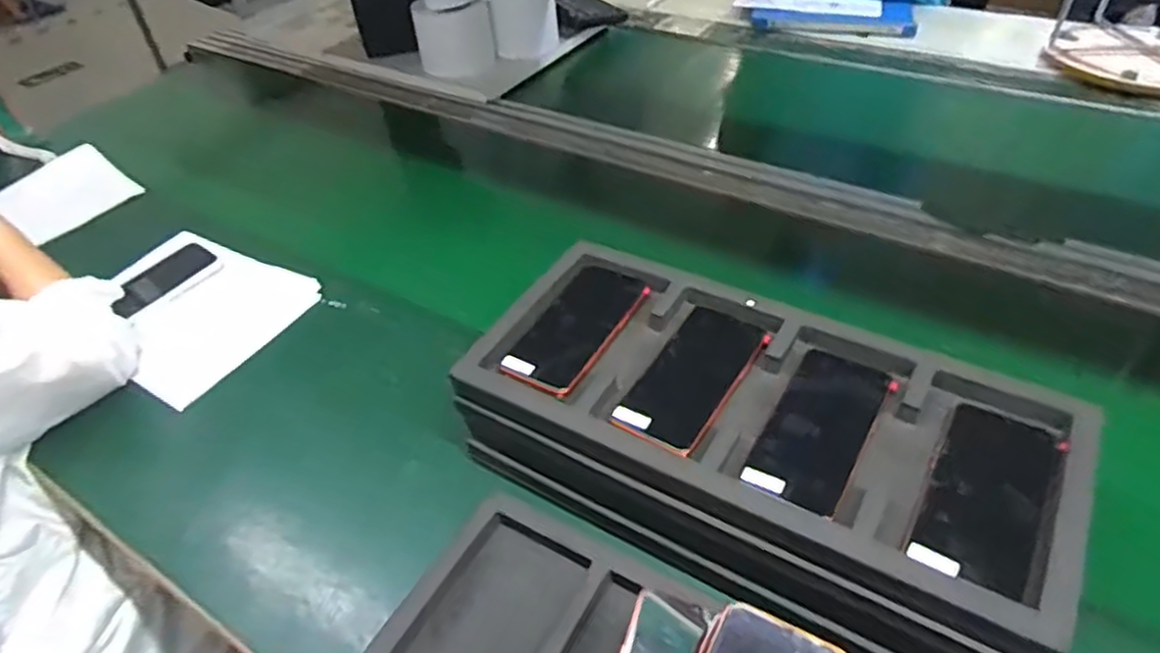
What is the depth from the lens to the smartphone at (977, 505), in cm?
51.6
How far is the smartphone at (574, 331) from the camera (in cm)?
68.0
